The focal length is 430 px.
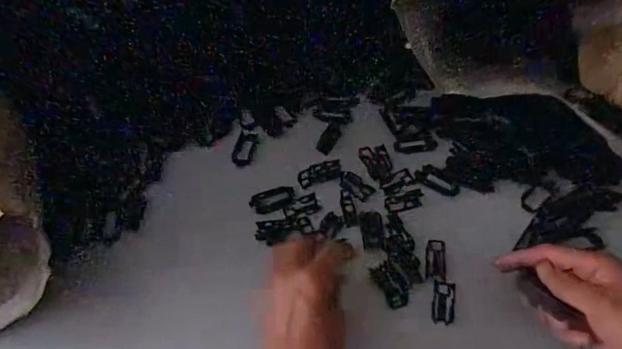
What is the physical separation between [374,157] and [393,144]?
0.105 ft

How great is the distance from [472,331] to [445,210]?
12.6cm

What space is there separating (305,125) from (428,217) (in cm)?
19.8

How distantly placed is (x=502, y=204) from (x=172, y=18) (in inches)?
16.85

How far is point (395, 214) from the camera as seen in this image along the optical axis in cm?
45.5

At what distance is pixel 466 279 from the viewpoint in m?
0.403

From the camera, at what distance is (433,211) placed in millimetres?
455

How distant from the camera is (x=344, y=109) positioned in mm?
559

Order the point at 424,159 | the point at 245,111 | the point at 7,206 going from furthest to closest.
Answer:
the point at 245,111
the point at 424,159
the point at 7,206

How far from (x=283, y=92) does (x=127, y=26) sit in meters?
0.199

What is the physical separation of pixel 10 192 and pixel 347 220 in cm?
32.9

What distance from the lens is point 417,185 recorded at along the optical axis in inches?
18.84

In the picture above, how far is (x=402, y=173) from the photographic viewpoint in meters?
0.493

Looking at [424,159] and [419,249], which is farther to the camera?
[424,159]

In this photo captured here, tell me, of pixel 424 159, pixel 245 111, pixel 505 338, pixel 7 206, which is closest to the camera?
pixel 505 338

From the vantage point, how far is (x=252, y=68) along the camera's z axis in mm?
558

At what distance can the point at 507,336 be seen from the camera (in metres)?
0.366

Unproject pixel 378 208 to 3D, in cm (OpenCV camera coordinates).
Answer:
(7.3, 3.6, 46.1)

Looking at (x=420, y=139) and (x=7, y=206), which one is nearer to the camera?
(x=7, y=206)

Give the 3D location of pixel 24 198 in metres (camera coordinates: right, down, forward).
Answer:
(-0.280, 0.024, 0.422)

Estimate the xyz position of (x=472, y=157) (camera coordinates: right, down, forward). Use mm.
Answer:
(184, -19, 491)

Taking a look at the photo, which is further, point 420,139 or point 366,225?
point 420,139

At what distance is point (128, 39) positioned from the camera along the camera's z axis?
1.596ft
